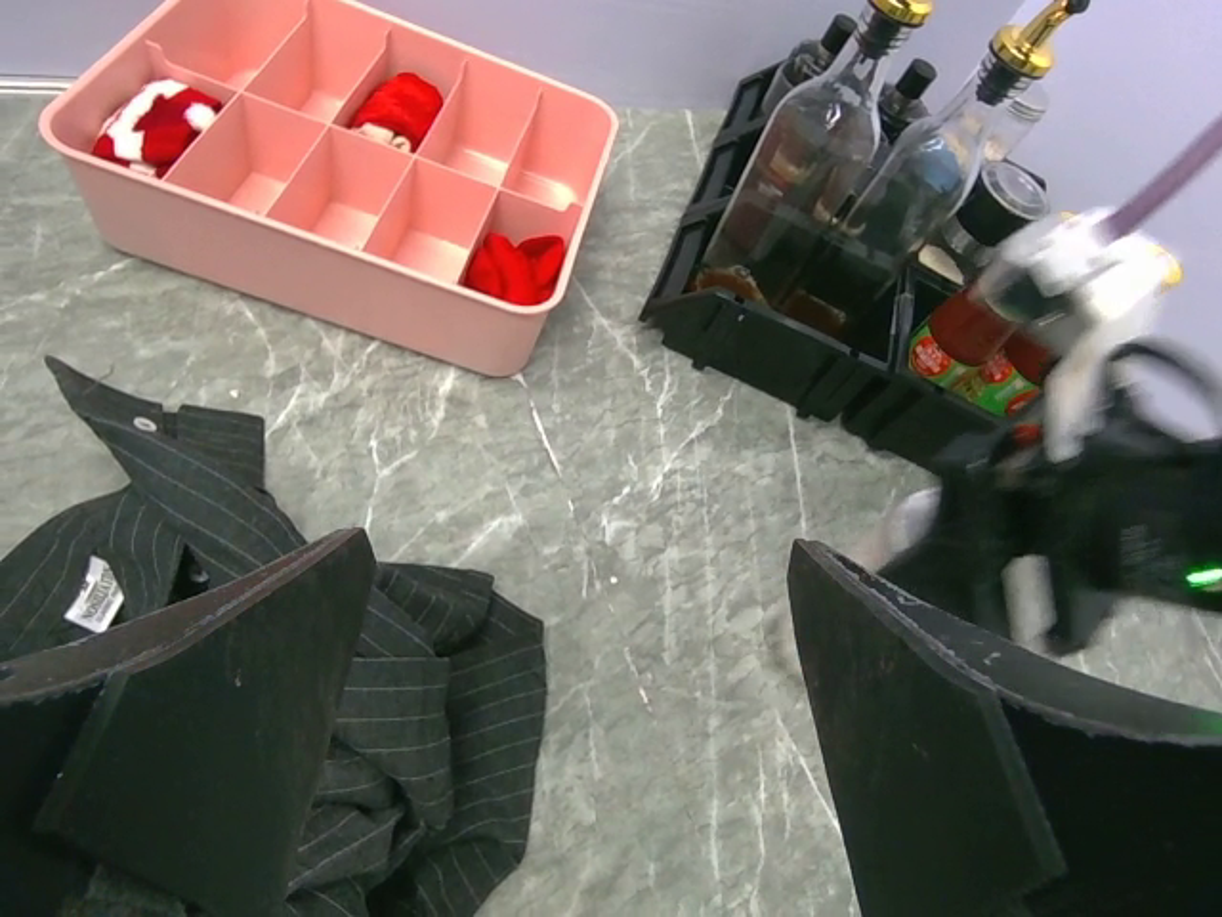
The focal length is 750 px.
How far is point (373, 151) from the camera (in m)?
0.503
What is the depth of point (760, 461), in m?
0.545
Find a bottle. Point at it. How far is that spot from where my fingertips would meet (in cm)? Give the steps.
Where the fingertips would meet: pixel (578, 552), depth ~ 14.9 cm
Bottle: pixel (816, 148), depth ~ 44.8 cm
Ahead = object depth - fingertip depth = 44.8 - 14.9 = 29.9 cm
Right of the fingertips ~ 13.1 cm
Down from the fingertips ~ -20.8 cm
Distance = sqrt(ahead**2 + right**2 + down**2) = sqrt(29.9**2 + 13.1**2 + (-20.8)**2) = 38.7 cm
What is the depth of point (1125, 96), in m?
0.712
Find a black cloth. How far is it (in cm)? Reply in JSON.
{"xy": [417, 826], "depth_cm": 30.9}
